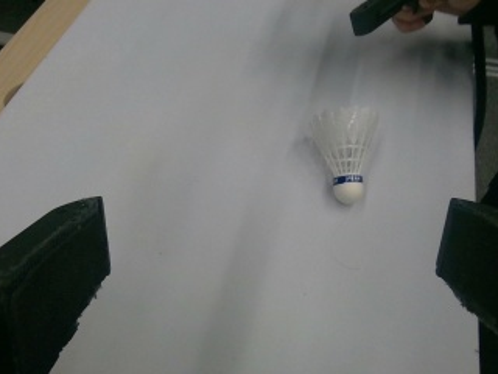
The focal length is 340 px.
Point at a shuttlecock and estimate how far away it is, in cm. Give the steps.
Pixel: (344, 153)
Opposite edges: (344, 108), (344, 204)
Apparent size = 204 - 108 = 96 px
Real size ~ 8.3 cm
Depth = focal length * real size / apparent size = 340 * 8.3 / 96 = 29.4 cm
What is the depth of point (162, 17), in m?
0.453
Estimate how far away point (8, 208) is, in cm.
33.6
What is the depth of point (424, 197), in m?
0.305
